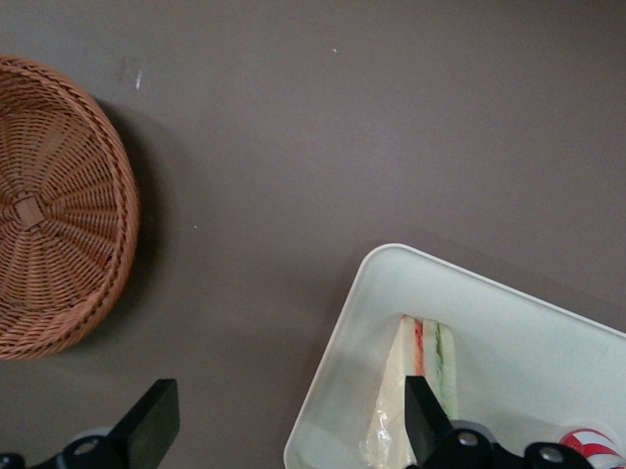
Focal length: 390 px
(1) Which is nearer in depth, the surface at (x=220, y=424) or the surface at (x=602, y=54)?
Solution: surface at (x=602, y=54)
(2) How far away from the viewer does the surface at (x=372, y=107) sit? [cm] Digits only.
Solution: 36.5
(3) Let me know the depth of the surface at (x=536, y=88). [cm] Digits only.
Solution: 33.9
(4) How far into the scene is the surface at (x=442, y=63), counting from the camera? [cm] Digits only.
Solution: 35.2
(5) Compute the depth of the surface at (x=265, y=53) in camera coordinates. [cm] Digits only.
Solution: 38.0
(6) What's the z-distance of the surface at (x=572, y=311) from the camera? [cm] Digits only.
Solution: 34.1
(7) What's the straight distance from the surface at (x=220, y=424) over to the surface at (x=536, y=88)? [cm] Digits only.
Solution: 45.0
